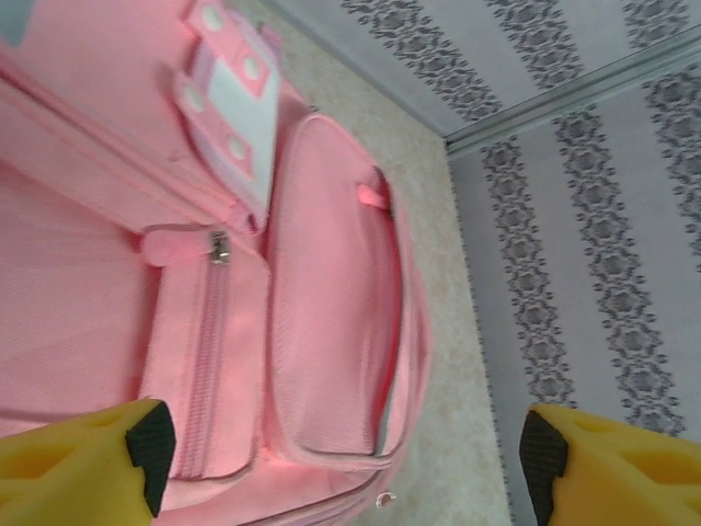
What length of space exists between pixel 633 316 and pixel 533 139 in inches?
13.55

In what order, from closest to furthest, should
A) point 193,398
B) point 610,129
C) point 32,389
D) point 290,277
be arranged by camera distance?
point 32,389 < point 193,398 < point 290,277 < point 610,129

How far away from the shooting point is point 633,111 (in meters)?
0.682

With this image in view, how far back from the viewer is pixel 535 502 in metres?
0.089

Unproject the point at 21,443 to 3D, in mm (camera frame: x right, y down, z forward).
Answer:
(-54, 30, 72)

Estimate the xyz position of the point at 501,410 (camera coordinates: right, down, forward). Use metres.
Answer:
(0.278, 0.253, 0.754)

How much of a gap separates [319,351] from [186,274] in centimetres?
9.7

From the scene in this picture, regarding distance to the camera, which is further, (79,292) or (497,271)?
(497,271)

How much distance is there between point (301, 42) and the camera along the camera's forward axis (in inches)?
19.45

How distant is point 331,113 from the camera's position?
0.508 metres

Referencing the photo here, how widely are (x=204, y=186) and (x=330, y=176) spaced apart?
0.110 m

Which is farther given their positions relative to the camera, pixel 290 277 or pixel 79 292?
pixel 290 277

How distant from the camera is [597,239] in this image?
2.279 feet

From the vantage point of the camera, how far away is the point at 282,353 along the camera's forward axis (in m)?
0.218

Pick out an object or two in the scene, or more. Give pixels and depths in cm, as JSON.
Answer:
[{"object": "closed zip", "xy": [210, 362], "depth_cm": 17.8}]

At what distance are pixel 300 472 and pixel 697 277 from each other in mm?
656

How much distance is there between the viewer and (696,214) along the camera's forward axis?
2.029 ft

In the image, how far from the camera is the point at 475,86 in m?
0.704
